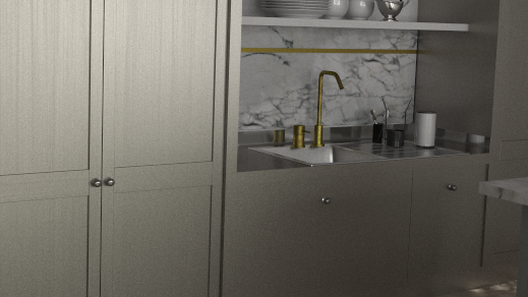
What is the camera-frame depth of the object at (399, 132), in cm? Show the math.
Opposite edges: (372, 120), (436, 120)
Actual size across the view ≈ 29.6 cm
Size in the image = 436 − 372 = 64 px
Focal length ≈ 900 px
Distance = focal length × actual size / size in the image = 900 × 29.6 / 64 = 416.2 cm
